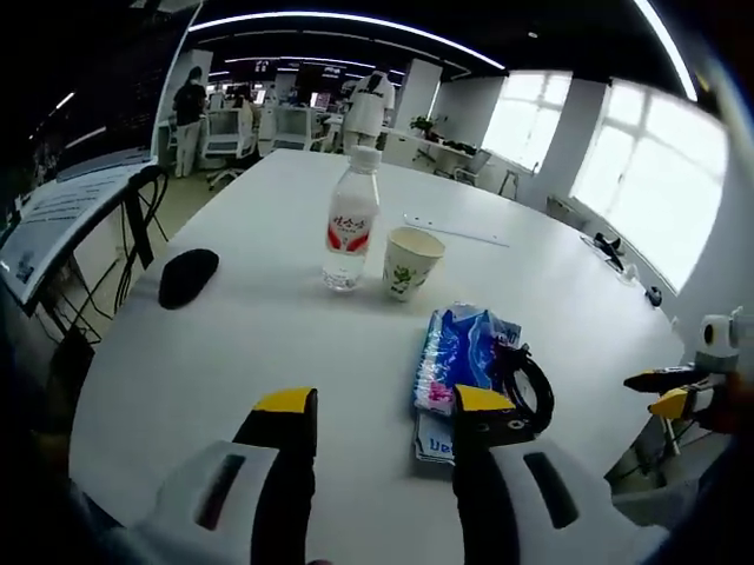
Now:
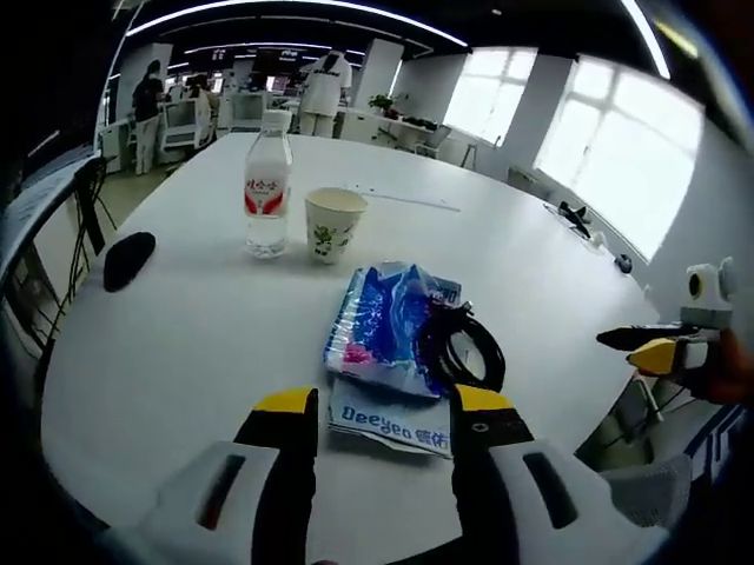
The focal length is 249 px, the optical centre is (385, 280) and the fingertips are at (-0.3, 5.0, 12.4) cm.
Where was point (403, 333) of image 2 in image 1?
[482, 375]
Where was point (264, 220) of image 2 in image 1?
[346, 256]
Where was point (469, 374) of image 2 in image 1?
[527, 409]
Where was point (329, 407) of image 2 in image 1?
[417, 439]
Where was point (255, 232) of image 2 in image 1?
[332, 266]
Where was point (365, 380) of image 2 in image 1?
[448, 415]
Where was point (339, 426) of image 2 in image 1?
[429, 456]
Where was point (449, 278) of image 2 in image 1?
[511, 321]
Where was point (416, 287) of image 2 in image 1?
[486, 329]
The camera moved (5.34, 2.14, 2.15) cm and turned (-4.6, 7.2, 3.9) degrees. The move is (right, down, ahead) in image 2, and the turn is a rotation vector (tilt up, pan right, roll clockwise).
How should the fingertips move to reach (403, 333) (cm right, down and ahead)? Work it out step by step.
Match in image 1: (482, 375)
Lens distortion: too large to triangulate
Depth ~ 20.1 cm
Right of the camera = (x - centre x) * depth / focal length = (403 - 385) * 20.1 / 249 = 1.5 cm
Down from the camera = (y - centre y) * depth / focal length = (333 - 280) * 20.1 / 249 = 4.3 cm
Offset = (right, down, depth) - fingertips = (1.5, 4.3, 20.1) - (-0.3, 5.0, 12.4) = (1.8, -0.7, 7.7) cm
Would closing now pinch that exact spot? no
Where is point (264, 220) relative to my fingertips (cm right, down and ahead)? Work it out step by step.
Match in image 1: (346, 256)
Lens distortion: too large to triangulate
Depth ~ 24.8 cm
Right of the camera ~ -13.4 cm
Down from the camera ~ -6.6 cm
Offset = (right, down, depth) - fingertips = (-13.4, -6.6, 24.8) - (-0.3, 5.0, 12.4) = (-13.1, -11.6, 12.4) cm
Would closing now pinch that exact spot? no
